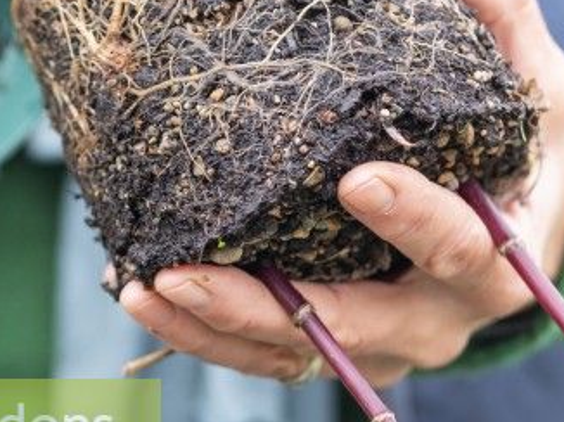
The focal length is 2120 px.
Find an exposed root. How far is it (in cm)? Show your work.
Pixel: (258, 59)
Opposite edges: (14, 12), (533, 111)
Span in the image = √((533 − 14)² + (111 − 12)²) = 528 px
Real span ≈ 12.0 cm
Depth = focal length × real span / span in the image = 2120 × 12.0 / 528 = 48.2 cm
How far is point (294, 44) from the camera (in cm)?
47.4
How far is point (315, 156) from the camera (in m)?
0.457
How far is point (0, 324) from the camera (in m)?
0.644
